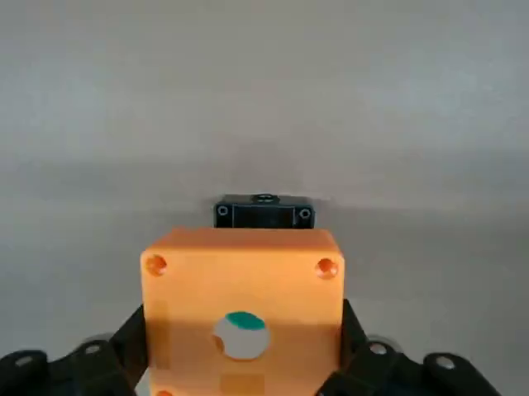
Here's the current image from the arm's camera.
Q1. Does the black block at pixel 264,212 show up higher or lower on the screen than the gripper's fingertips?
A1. higher

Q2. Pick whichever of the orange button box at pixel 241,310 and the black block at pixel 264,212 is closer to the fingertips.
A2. the orange button box

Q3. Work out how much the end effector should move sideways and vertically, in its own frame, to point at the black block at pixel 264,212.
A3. 0.006 m to the right, 0.035 m up

